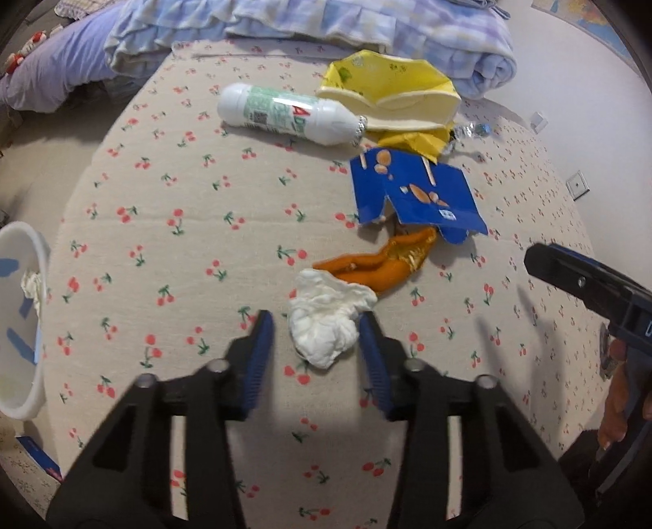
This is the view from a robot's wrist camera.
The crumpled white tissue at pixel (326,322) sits 11.4 centimetres from the camera.
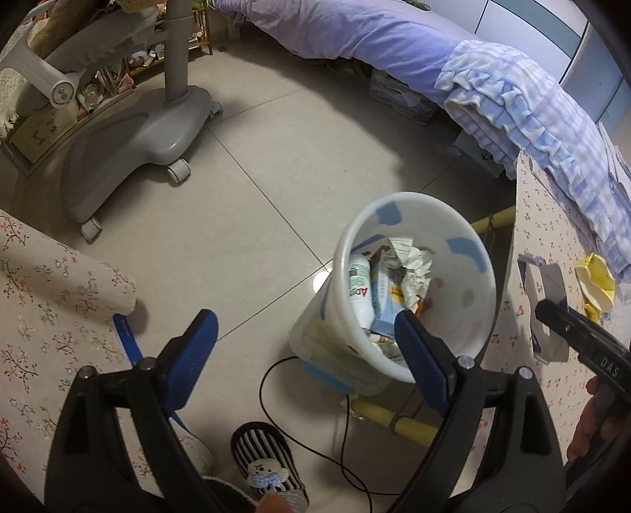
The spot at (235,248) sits 52.3 centimetres from the camera.
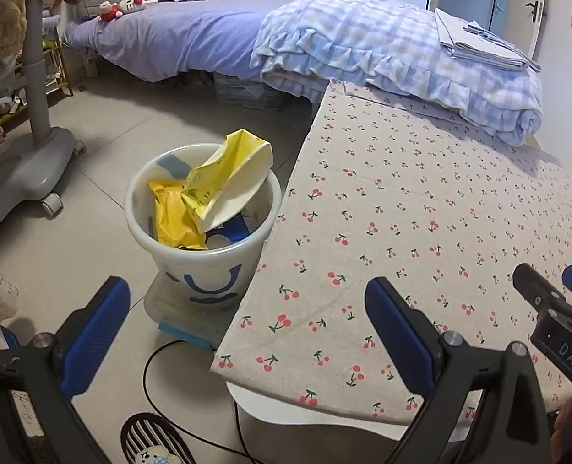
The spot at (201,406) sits 41.3 centimetres from the camera.
